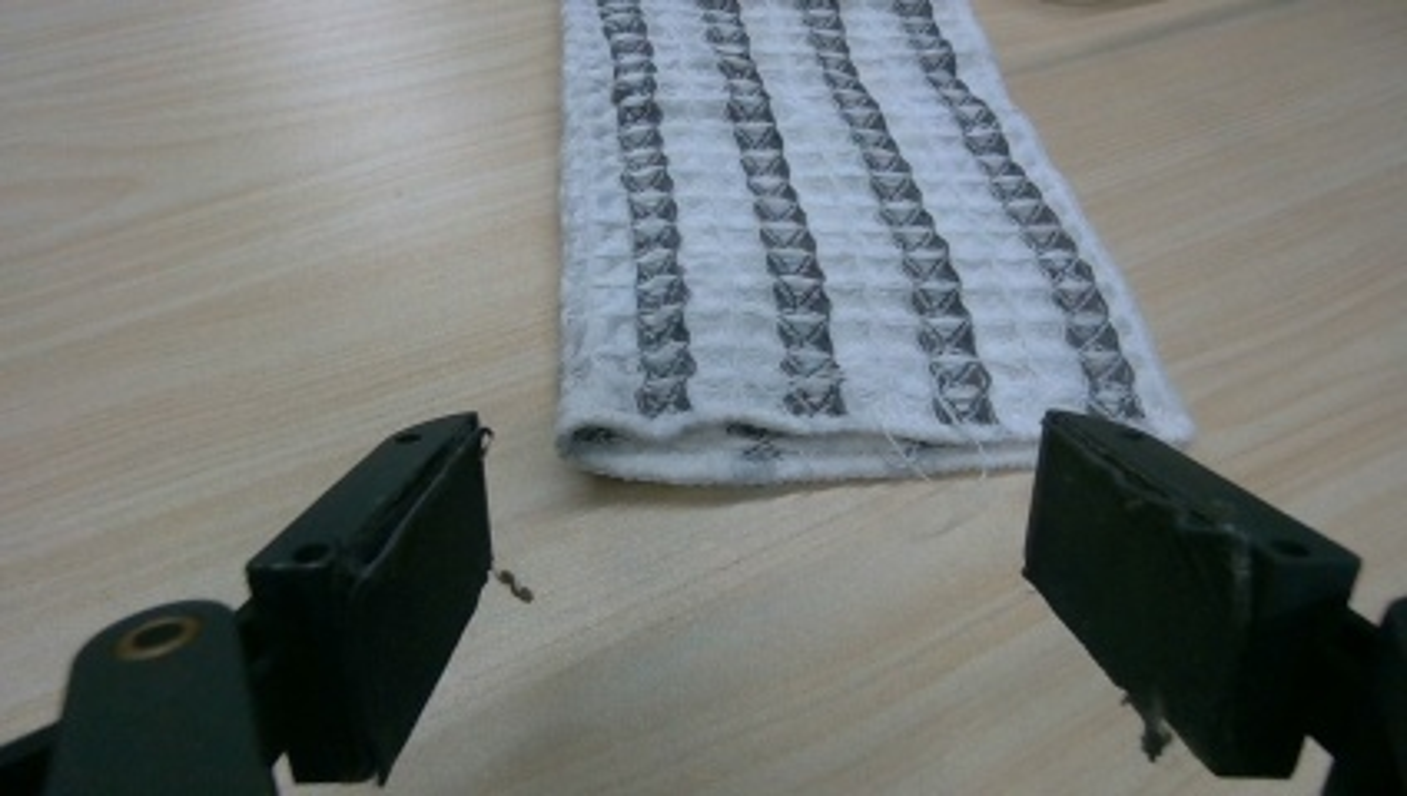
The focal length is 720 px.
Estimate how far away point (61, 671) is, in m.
0.118
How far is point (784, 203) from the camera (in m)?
0.195
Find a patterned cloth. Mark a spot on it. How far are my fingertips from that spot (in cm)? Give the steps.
Where the fingertips would meet: at (765, 446), depth ≈ 11.4 cm
Patterned cloth: at (847, 300), depth ≈ 17.8 cm
Ahead = object depth - fingertip depth = 17.8 - 11.4 = 6.4 cm
Right of the fingertips ≈ 2.6 cm
Down from the fingertips ≈ -3.2 cm
Straight-line distance = √(ahead² + right² + down²) = √(6.4² + 2.6² + (-3.2)²) = 7.6 cm
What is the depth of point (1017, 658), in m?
0.134
